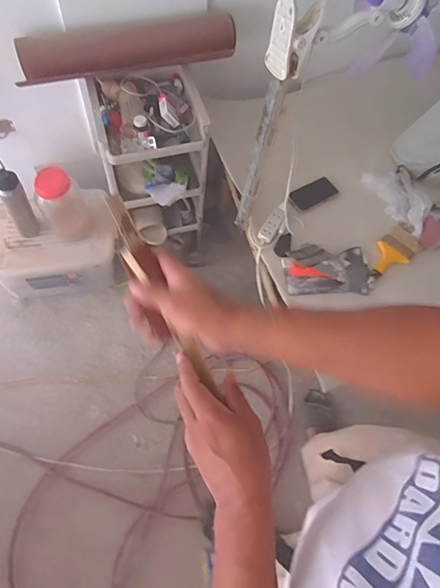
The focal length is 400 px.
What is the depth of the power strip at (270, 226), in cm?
120.2
